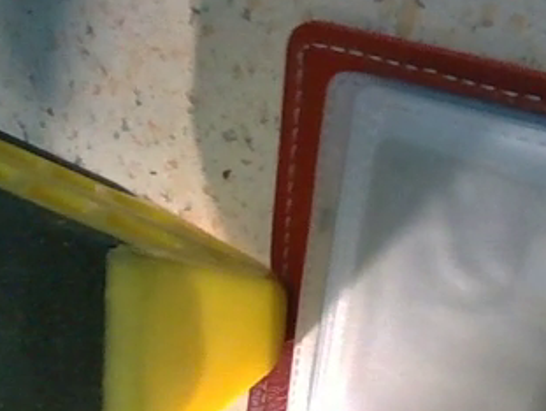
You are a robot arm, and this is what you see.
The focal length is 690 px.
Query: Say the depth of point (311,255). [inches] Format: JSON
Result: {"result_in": 4.6}
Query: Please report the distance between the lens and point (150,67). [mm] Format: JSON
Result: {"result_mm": 132}
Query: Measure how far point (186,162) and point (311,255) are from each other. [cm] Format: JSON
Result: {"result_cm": 3.2}
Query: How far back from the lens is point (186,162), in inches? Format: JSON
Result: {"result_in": 5.2}
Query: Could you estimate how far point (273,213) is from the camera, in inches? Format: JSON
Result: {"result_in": 4.7}
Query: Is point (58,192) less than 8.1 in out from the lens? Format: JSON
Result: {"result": true}
